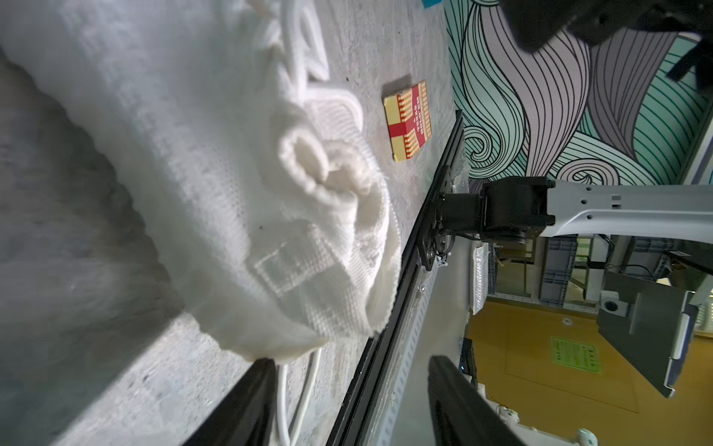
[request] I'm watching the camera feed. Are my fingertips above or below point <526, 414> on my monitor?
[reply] above
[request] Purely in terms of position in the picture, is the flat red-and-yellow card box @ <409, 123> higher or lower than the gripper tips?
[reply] higher
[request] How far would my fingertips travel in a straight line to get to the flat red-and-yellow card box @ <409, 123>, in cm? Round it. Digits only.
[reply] 25
